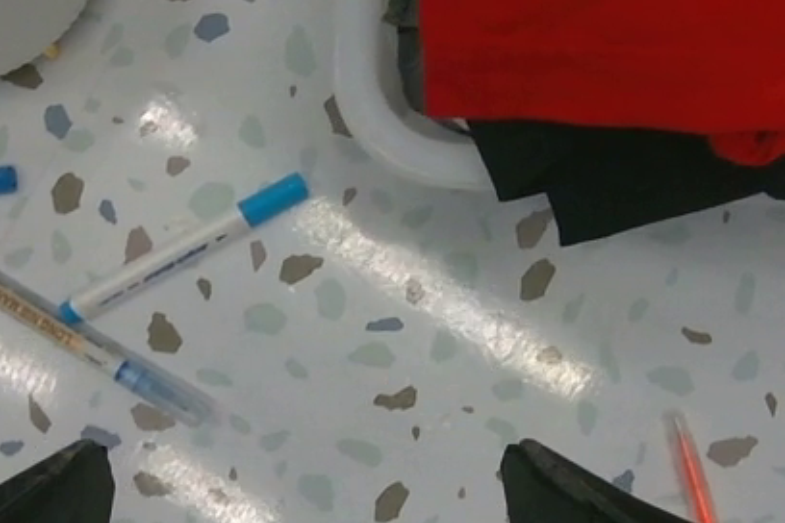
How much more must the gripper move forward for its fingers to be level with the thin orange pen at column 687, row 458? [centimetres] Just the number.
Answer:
10.0
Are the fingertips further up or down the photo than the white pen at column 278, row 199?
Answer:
down
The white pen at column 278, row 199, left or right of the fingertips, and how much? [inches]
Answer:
0.5 to the left
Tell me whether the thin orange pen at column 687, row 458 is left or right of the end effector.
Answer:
right
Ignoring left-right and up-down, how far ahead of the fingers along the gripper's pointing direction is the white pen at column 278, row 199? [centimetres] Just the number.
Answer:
18.7
